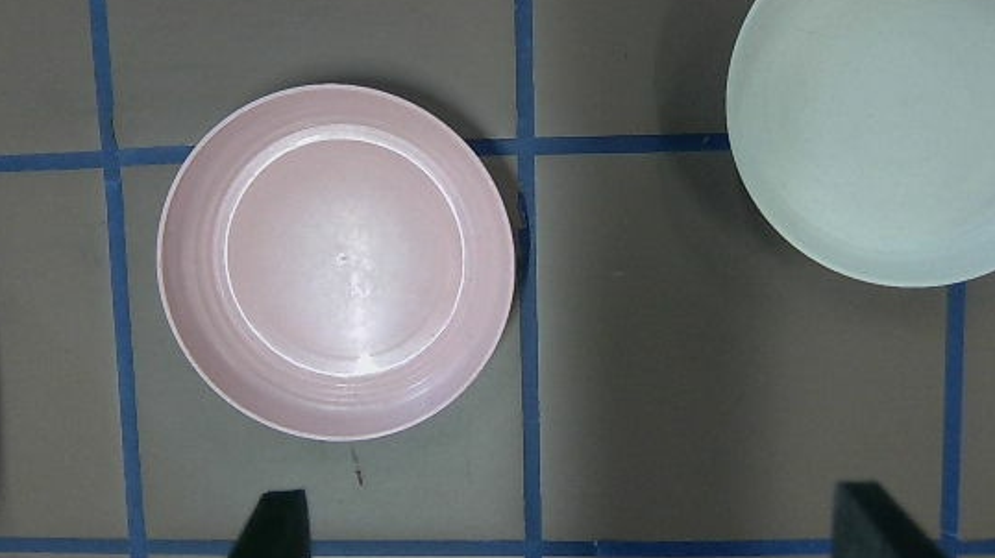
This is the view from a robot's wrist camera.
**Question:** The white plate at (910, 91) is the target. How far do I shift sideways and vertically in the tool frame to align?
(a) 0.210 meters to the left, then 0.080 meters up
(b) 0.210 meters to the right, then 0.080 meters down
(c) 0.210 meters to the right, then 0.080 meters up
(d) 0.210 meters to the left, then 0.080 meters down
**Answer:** (c) 0.210 meters to the right, then 0.080 meters up

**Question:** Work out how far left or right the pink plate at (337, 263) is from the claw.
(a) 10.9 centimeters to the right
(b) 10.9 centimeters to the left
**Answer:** (b) 10.9 centimeters to the left

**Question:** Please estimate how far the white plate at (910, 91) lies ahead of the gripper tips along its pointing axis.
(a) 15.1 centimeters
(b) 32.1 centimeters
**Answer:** (b) 32.1 centimeters

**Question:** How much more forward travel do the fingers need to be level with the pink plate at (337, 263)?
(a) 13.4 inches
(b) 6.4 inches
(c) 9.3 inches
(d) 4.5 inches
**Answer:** (a) 13.4 inches

